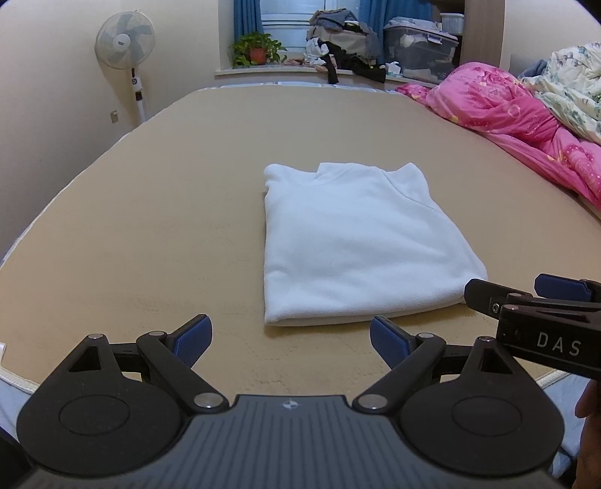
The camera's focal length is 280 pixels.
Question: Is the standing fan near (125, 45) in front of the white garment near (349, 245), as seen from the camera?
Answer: no

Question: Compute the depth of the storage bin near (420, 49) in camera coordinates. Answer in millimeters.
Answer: 1492

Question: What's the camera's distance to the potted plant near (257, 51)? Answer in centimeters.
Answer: 176.9

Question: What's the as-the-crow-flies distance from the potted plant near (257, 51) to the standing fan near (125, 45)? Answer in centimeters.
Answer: 102.7

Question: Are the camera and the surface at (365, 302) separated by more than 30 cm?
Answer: no

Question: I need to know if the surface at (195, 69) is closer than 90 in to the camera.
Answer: yes

